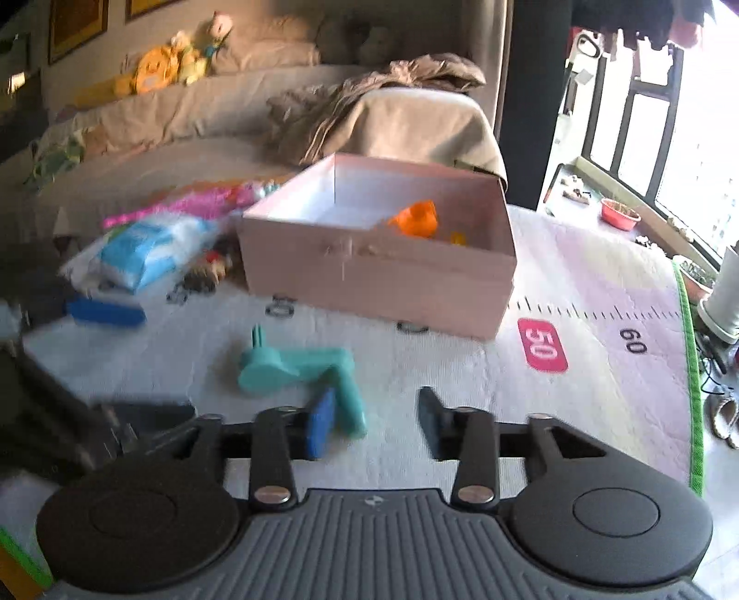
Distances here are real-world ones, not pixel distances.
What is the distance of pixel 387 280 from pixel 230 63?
1388mm

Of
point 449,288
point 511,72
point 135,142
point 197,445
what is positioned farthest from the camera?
point 135,142

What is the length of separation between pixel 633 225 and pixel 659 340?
2377 mm

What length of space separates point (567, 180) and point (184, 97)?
2.927 meters

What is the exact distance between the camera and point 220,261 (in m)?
0.264

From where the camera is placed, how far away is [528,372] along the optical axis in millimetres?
216

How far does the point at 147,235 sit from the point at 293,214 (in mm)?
143

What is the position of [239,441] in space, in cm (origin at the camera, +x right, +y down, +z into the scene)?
(-3.4, 3.3, 7.8)

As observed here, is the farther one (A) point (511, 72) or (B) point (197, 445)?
(A) point (511, 72)

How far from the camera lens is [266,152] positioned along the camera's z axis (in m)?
0.885

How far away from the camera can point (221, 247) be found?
0.279 metres

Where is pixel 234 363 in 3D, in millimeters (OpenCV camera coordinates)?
(-91, 34, 211)

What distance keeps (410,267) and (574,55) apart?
164.3 cm

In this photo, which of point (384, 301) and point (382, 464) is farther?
point (384, 301)

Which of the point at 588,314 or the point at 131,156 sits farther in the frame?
the point at 131,156

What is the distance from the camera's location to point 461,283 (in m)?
0.218

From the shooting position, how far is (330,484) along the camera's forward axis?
0.154 meters

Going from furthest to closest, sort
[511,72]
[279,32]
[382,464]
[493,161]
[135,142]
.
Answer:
[135,142] > [279,32] > [511,72] > [493,161] > [382,464]

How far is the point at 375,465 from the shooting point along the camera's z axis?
6.47 inches

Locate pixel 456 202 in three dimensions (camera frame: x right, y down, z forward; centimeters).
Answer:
(9.4, -12.3, 36.8)

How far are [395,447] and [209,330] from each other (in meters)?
0.158

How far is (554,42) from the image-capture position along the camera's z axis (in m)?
0.755

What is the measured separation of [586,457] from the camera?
66 mm
